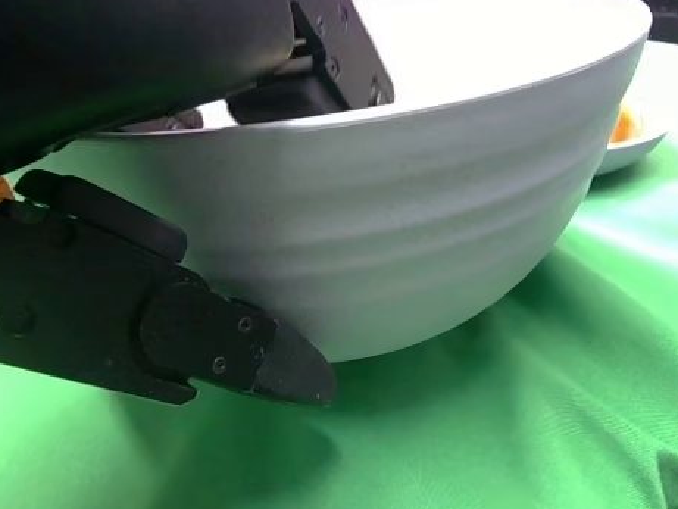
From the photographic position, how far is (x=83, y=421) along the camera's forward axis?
0.170 m

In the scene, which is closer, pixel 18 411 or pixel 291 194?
pixel 291 194

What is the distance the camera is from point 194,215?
12.3 centimetres

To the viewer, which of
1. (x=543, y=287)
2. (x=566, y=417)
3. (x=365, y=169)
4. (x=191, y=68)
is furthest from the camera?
(x=543, y=287)

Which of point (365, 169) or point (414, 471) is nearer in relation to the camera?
point (365, 169)

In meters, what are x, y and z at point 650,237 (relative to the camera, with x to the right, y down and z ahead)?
(0.139, -0.008, 0.265)

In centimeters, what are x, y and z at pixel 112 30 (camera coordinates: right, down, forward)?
(-2.9, -2.9, 7.1)

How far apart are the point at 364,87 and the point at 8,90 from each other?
0.101 meters

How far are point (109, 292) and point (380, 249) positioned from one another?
60mm

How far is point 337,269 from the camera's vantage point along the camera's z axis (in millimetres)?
135

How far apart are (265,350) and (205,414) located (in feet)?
0.202

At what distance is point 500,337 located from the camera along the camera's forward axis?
20.3 centimetres

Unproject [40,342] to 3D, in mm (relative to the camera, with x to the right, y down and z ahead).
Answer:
(-48, 14, 91)

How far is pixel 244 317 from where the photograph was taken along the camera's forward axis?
0.386ft

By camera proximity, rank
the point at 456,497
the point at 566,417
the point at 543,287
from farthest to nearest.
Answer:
the point at 543,287
the point at 566,417
the point at 456,497

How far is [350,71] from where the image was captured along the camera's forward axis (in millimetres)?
142

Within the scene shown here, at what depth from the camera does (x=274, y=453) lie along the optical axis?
15.9cm

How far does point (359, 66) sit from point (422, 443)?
10.2 cm

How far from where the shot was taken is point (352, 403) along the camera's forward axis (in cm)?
17.6

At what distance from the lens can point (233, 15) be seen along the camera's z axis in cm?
8.7

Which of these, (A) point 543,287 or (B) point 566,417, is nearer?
(B) point 566,417

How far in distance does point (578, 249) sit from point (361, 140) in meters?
0.180

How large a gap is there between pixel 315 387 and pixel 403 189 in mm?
52
